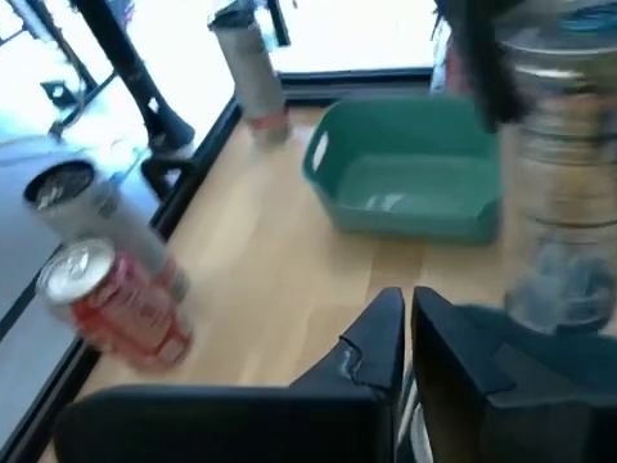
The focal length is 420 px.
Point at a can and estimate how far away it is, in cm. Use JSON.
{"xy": [100, 295], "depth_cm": 28.8}
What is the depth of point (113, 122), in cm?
239.6
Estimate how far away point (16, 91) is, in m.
2.874
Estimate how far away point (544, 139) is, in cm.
11.9
